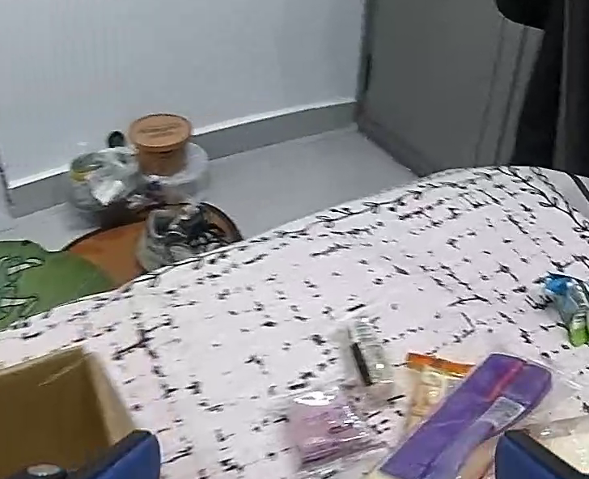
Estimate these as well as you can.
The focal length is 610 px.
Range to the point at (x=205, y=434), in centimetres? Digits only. 33.1
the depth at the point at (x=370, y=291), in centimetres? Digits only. 41.3
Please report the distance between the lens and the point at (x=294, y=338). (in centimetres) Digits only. 38.3
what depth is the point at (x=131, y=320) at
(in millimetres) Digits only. 393
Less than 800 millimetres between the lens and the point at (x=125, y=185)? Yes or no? No
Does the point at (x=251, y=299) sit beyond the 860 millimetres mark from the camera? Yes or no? No
